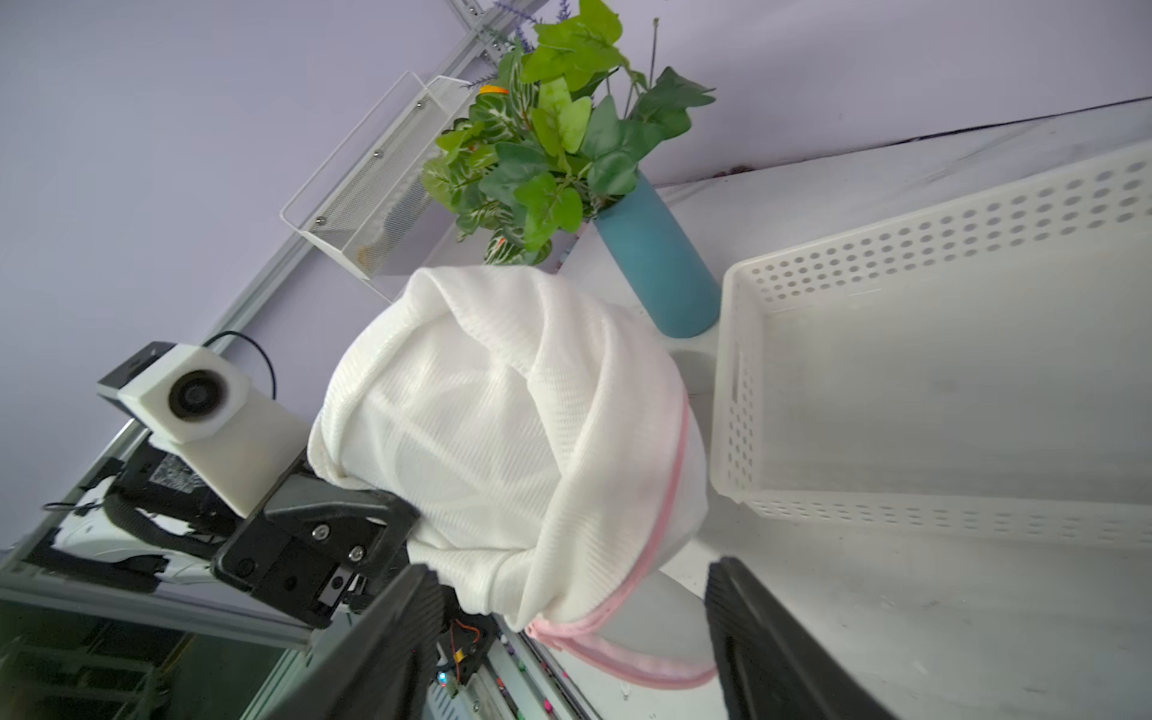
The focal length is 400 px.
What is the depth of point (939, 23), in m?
0.409
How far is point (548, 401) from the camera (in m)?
0.133
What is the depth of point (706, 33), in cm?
54.2
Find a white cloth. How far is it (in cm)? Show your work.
Position in the image: (506, 401)
Endpoints: (380, 315), (644, 548)
Span in the image = sqrt((644 - 380)^2 + (548 - 315)^2) = 352 px
Physical span ≈ 12.1 cm
Distance = focal length * physical span / span in the image = 400 * 12.1 / 352 = 13.8 cm
